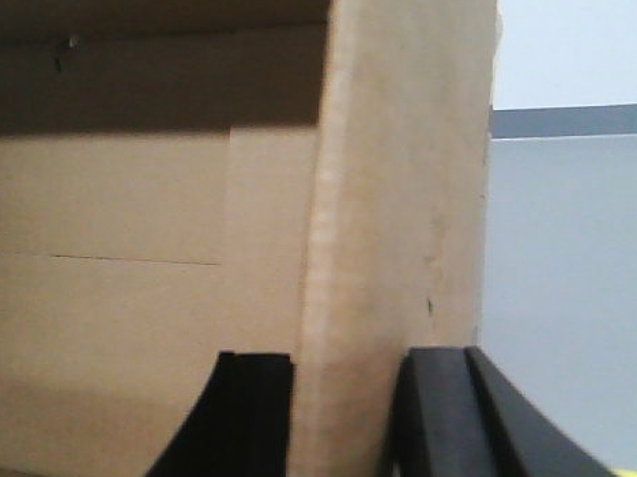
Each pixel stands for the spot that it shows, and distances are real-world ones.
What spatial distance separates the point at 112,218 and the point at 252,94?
110 millimetres

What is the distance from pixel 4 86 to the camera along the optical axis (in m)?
0.418

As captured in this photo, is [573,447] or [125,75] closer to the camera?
[573,447]

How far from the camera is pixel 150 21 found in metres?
0.358

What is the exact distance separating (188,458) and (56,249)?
0.346 meters

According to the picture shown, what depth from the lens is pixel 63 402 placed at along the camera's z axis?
39.4 cm

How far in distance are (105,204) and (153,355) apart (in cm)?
9.2

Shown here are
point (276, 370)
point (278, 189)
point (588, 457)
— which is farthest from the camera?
point (278, 189)

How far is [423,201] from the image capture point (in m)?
0.125

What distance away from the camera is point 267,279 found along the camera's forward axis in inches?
13.84

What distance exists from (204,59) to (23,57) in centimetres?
12.2

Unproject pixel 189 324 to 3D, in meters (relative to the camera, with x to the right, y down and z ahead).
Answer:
(-0.069, 0.046, 0.371)

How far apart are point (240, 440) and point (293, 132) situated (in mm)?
266

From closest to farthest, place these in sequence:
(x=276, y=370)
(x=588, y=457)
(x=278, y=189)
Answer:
(x=588, y=457) → (x=276, y=370) → (x=278, y=189)

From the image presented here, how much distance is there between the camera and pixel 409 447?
9.3 cm

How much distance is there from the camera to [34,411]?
0.402m

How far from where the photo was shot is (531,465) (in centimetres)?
7.5

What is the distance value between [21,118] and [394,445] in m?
0.380

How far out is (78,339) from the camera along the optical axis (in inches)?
15.60

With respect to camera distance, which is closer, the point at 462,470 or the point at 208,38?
the point at 462,470

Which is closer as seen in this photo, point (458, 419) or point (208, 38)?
point (458, 419)

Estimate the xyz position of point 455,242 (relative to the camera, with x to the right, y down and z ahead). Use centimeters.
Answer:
(3.4, 0.1, 16.6)

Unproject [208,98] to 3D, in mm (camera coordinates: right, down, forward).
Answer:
(-60, -78, 373)
